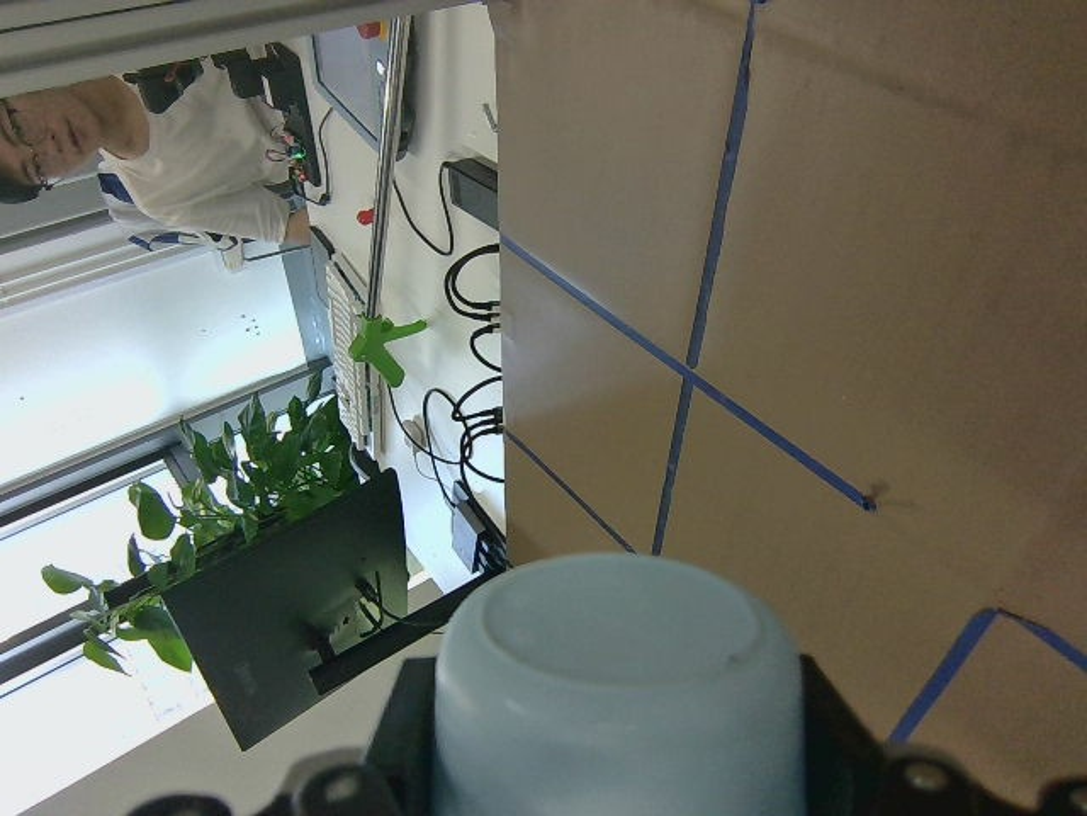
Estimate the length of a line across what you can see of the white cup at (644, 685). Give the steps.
Real span ≈ 5.5 cm
Edge pixels: (437, 685), (800, 685)
Span in the image = 800 - 437 = 363 px
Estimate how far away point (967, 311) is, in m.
0.39
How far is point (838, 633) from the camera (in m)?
0.56
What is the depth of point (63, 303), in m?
3.25
